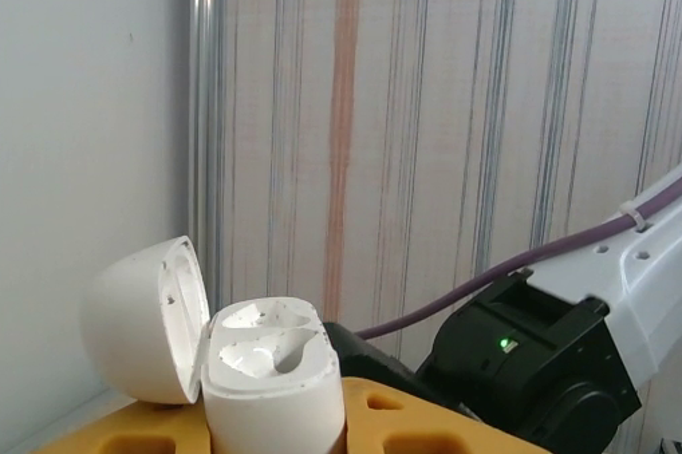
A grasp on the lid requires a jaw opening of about 2.0 cm.
